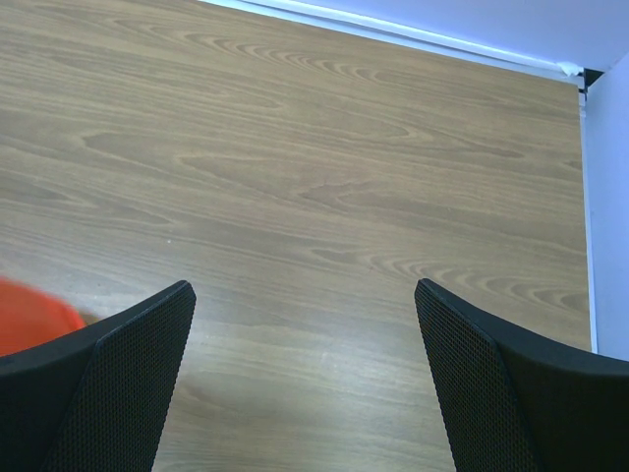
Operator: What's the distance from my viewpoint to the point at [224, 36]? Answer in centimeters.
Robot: 48.1 cm
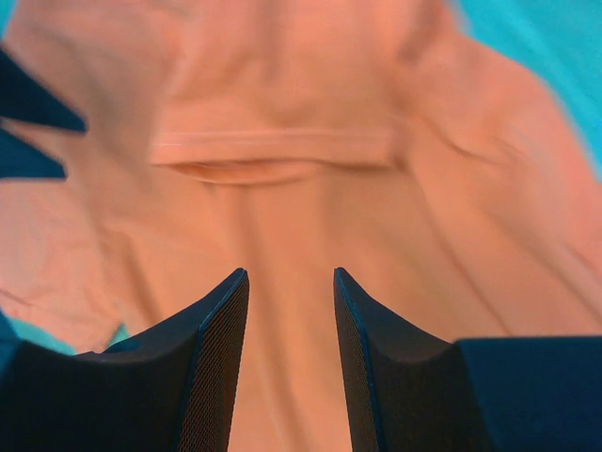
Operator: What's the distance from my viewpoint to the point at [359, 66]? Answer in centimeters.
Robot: 21.5 cm
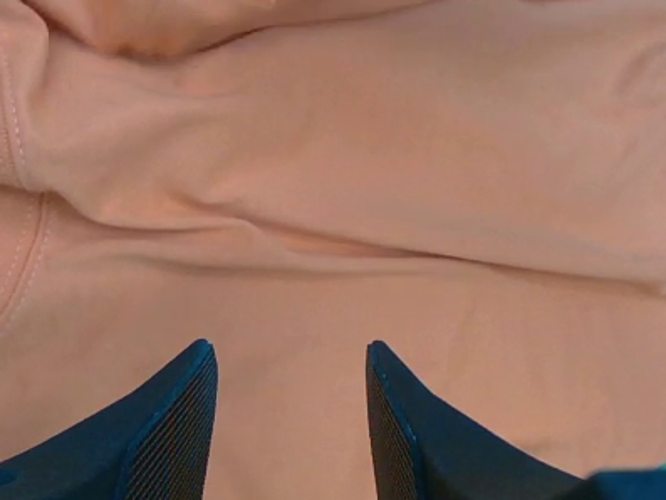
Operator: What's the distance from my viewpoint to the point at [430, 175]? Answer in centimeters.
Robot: 29.8 cm
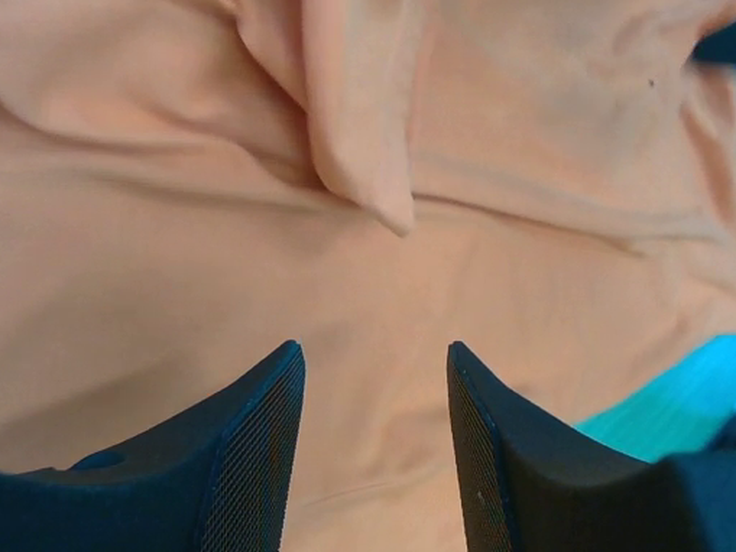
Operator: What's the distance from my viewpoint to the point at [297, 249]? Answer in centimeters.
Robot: 20.4 cm
